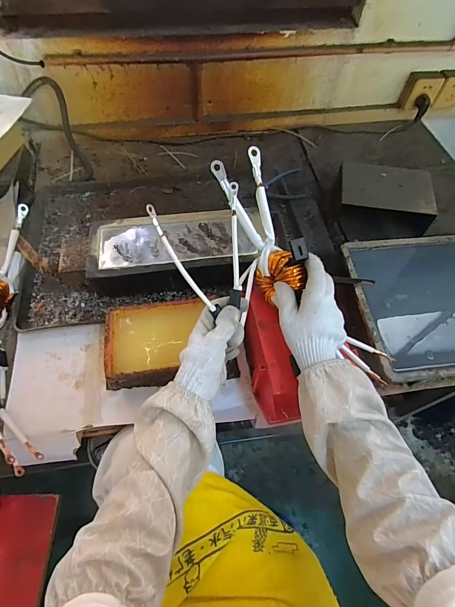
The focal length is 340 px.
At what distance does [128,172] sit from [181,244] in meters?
0.372

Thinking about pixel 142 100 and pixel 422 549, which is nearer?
pixel 422 549

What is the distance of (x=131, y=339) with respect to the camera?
0.566 meters

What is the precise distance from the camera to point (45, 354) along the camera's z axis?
24.07 inches

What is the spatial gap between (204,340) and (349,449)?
21.3 centimetres

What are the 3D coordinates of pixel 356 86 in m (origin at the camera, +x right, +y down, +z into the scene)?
(0.365, -0.614, 0.953)

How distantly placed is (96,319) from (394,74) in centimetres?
102.2

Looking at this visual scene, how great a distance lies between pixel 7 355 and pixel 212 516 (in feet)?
1.538

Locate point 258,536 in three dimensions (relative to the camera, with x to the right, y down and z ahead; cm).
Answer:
(4.2, 31.2, 45.0)

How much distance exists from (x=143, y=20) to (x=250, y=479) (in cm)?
139.5

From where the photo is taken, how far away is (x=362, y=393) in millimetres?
404

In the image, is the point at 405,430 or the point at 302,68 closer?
the point at 302,68

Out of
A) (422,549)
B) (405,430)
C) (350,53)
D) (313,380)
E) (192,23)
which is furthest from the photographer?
(405,430)

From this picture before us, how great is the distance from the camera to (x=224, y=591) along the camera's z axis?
402 millimetres

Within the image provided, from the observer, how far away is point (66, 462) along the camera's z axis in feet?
1.795

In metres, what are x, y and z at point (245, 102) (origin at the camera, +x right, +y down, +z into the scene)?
(0.050, -0.561, 0.942)

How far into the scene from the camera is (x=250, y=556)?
427 millimetres

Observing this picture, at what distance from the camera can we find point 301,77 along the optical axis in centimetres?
91.4

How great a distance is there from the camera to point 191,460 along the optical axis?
0.412 metres

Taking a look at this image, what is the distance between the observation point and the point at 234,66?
2.834 ft

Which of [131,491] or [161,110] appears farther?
[161,110]

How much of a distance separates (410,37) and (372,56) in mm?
91

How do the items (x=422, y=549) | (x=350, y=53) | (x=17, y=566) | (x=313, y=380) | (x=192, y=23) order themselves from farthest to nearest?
(x=350, y=53) > (x=192, y=23) > (x=17, y=566) > (x=313, y=380) > (x=422, y=549)
